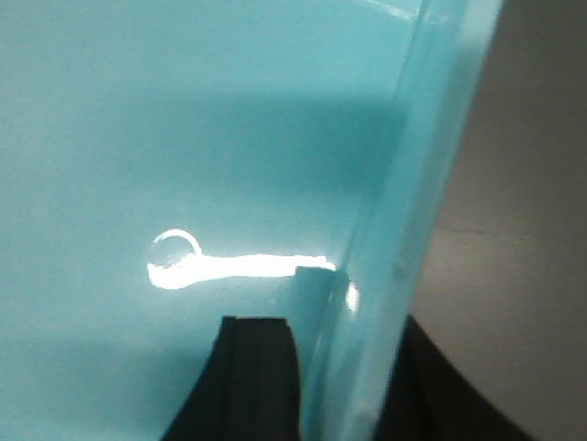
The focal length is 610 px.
From the look of it, the bin wall at pixel column 411, row 141 is 16.1 cm from the camera.
The image puts the spot at pixel column 192, row 16 at a depth of 16.1 cm.
The z-distance from the camera to the spot at pixel column 321, row 189 is 16.4 cm.
In the real scene, the spot at pixel column 203, row 285 and the bin wall at pixel column 411, row 141 are separated by 6.8 cm, point to point.
The depth of the spot at pixel column 327, row 72 is 16.2 cm.
